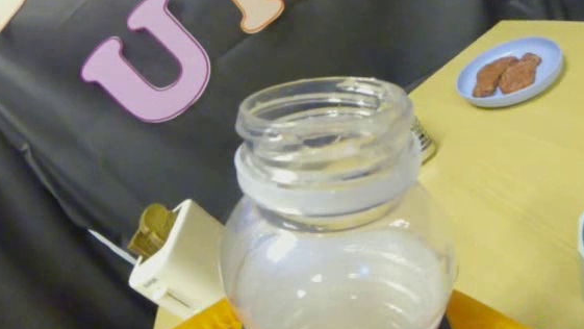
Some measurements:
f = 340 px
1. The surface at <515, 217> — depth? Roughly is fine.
Around 30cm.
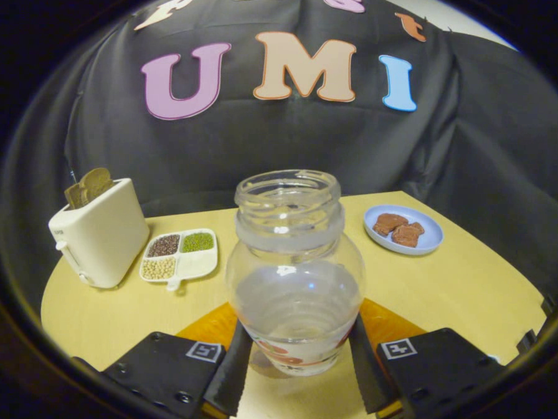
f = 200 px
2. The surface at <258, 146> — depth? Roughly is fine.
Around 61cm.
